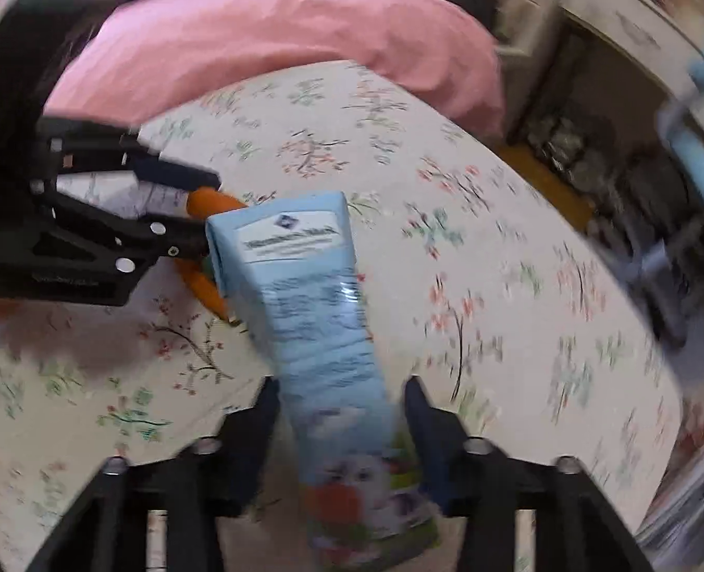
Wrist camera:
Depth estimate for the spot at x=579, y=398, please. I need it in cm.
13.9 cm
Depth estimate for the spot at x=512, y=243, please. I need it in cm.
18.1 cm
Depth estimate for the spot at x=391, y=437, please. I need it in cm.
9.3 cm
Depth estimate for the spot at x=517, y=195, please. I need it in cm.
20.2 cm
Depth estimate for the spot at x=135, y=383, please. I need it in cm.
11.8 cm
Depth estimate for the spot at x=103, y=404, please. I need it in cm.
11.0 cm
what depth is the spot at x=385, y=160 at
I need it in cm.
20.0 cm
